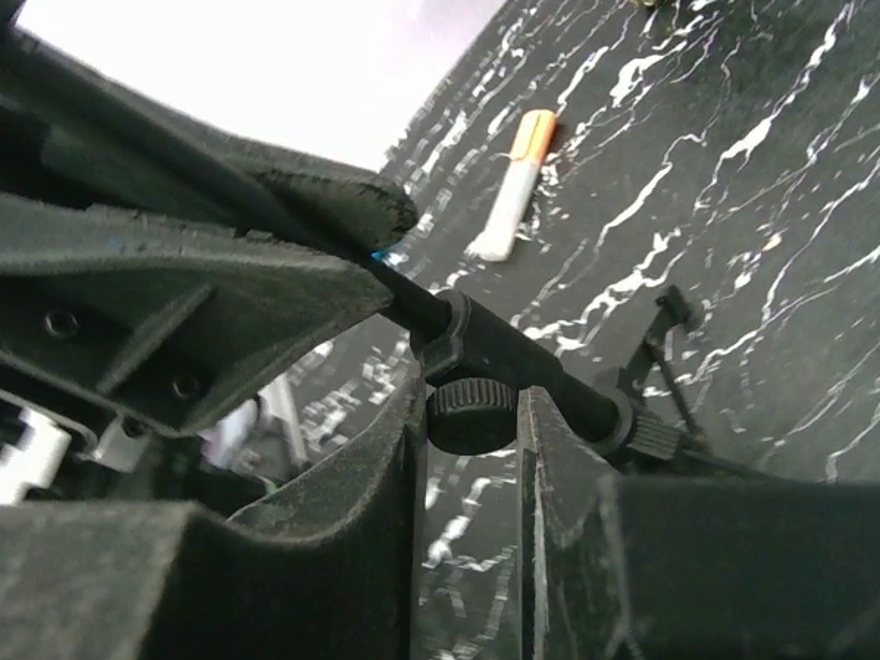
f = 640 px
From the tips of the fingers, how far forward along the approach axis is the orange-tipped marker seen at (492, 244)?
23.1 centimeters
